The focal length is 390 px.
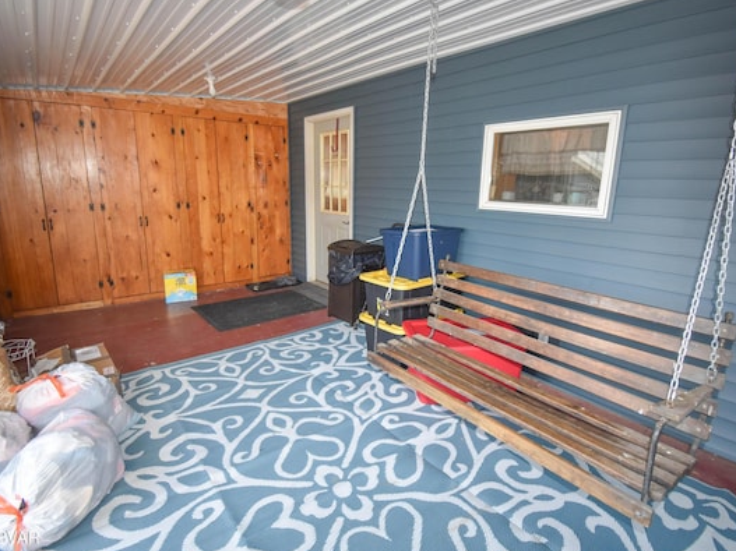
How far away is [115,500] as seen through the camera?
1.94 meters

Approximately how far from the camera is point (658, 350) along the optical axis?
2541 mm

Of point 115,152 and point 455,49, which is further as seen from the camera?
point 115,152

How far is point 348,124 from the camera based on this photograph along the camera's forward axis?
16.2 ft

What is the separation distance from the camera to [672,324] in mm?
2006

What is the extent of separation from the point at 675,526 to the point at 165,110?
5982 millimetres

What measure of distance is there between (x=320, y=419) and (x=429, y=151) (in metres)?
2.63

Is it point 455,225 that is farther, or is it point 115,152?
point 115,152

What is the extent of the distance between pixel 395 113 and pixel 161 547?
394 centimetres

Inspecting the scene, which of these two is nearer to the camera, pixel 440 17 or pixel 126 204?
pixel 440 17

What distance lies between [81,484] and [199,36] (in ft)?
10.2

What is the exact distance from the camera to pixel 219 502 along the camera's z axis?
1.93 m

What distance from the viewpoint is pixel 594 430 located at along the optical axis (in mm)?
2007

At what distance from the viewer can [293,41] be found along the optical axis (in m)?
3.23

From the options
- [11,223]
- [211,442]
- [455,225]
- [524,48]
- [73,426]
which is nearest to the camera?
[73,426]

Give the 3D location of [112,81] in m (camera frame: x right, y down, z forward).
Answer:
(-2.79, -2.12, 4.28)

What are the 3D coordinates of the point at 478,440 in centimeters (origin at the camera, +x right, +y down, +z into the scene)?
(67, 100, 242)

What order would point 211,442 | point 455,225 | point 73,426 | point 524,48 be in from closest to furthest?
point 73,426 < point 211,442 < point 524,48 < point 455,225

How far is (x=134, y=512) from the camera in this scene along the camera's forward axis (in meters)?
1.88

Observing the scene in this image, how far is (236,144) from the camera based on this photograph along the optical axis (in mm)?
5482

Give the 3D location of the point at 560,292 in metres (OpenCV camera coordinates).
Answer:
(1.19, 0.10, 2.43)

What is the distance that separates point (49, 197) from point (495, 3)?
16.2 feet

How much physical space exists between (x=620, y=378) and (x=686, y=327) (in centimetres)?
48
